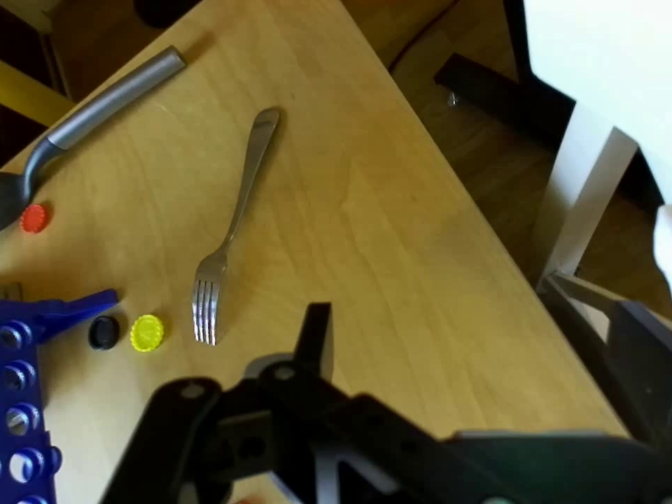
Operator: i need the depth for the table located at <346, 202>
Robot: That's 414 millimetres.
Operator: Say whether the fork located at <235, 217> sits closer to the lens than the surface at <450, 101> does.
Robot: yes
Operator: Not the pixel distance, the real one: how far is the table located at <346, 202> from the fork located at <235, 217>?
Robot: Approximately 104 millimetres.
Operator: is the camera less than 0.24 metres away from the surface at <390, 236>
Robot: no
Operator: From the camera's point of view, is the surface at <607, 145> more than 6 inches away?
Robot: yes
